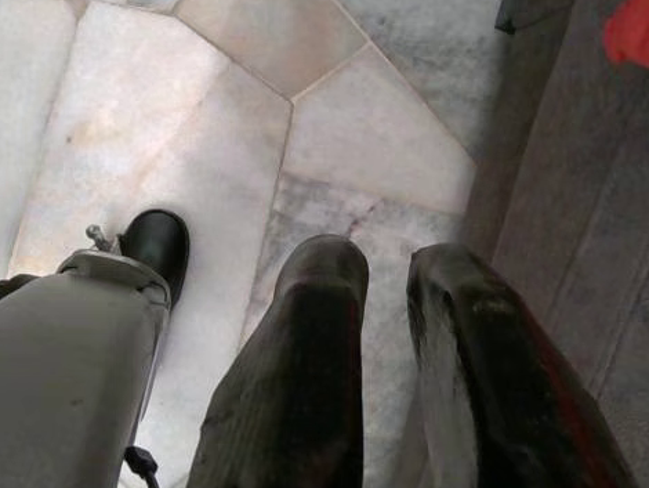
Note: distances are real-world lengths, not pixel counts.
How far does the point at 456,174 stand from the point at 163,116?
0.35 meters

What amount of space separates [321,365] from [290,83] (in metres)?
0.60

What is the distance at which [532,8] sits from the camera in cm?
47.8

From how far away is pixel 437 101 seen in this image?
65.3cm

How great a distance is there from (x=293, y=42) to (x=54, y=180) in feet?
0.99

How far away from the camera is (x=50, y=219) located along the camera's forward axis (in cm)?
61.0

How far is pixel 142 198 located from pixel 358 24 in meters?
0.32

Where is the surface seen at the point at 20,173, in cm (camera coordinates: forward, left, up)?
(60.0, 32.4, 7.5)

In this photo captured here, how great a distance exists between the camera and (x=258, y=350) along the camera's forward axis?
0.07m

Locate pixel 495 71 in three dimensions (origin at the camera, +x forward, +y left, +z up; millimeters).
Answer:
(657, -210, 211)

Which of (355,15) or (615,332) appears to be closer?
(615,332)

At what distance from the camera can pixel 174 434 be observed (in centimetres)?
64.9

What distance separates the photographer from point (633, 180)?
10.31 inches

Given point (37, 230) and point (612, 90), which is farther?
point (37, 230)

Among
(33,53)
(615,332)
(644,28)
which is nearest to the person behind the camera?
(644,28)

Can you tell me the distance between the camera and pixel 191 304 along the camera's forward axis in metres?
0.64

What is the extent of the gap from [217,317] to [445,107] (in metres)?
0.37

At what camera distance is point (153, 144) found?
615mm

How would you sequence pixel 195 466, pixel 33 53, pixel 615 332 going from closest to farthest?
pixel 195 466, pixel 615 332, pixel 33 53

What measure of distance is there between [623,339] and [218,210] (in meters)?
0.46

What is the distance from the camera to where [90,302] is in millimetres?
254

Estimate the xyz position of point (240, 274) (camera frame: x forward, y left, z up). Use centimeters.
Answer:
(64.4, 9.5, -3.5)

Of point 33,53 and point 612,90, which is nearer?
point 612,90
